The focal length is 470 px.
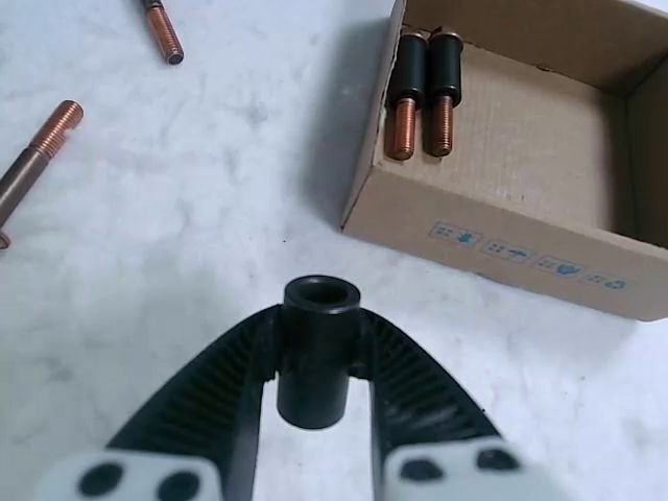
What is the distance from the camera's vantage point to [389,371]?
105mm

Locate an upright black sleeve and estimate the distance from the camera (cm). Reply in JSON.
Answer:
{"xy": [318, 360], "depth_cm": 11.9}

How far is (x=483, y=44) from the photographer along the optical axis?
0.876 ft

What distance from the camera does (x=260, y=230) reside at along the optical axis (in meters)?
0.200

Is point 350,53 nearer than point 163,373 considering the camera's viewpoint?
No

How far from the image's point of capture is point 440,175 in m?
0.228

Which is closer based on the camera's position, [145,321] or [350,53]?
[145,321]

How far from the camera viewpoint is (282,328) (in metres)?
0.123

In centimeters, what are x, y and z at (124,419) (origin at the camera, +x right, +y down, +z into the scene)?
(-7.4, 5.7, 16.0)

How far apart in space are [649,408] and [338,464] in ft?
0.453

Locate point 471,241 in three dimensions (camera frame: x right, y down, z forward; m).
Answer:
(0.051, -0.004, 0.189)

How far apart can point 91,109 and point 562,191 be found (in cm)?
22.6

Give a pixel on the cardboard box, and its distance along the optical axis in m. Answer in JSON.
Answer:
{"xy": [491, 245], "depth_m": 0.189}

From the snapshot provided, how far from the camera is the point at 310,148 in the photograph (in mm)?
222

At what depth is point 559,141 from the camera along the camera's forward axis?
0.833ft

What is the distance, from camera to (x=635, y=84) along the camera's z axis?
26.8 cm

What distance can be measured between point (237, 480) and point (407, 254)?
0.468ft

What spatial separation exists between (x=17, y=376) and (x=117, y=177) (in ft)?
0.273

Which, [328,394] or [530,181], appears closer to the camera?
[328,394]
